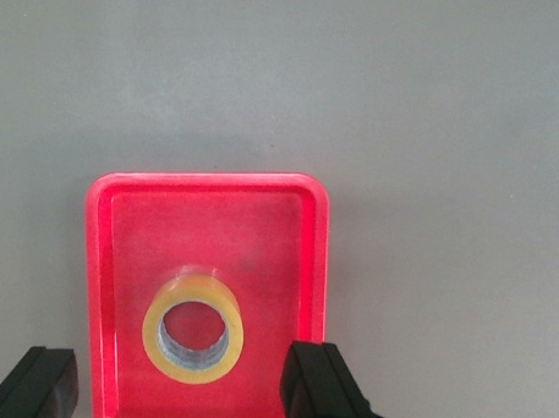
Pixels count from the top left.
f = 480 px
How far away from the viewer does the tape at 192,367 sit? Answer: 52.6 cm
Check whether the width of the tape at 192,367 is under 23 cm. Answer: yes
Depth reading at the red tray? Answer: 54.6 cm
